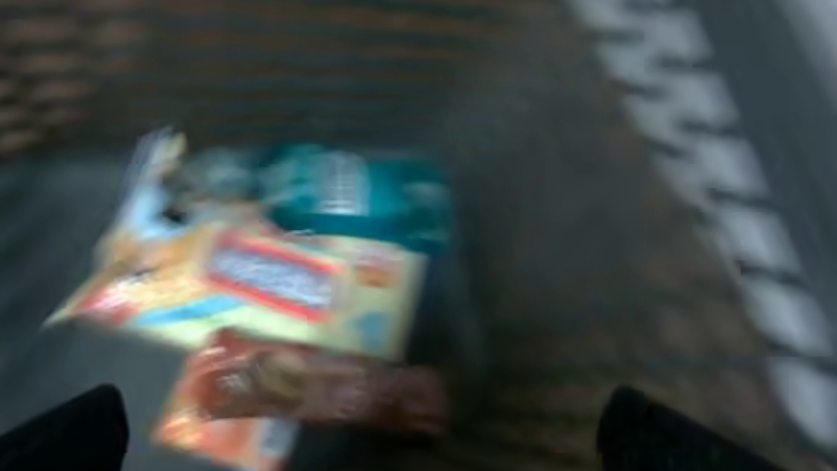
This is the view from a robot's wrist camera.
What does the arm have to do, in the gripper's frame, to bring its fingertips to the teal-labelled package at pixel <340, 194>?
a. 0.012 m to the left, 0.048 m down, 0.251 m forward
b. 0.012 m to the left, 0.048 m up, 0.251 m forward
a. 0.012 m to the left, 0.048 m down, 0.251 m forward
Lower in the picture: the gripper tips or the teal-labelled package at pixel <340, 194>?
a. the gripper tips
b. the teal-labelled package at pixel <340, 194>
a. the gripper tips
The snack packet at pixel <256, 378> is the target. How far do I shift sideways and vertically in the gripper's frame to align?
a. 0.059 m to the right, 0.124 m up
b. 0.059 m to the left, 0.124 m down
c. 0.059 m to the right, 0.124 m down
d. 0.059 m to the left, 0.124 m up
b. 0.059 m to the left, 0.124 m down
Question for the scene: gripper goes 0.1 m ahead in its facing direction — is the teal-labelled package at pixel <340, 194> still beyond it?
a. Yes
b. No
a. Yes
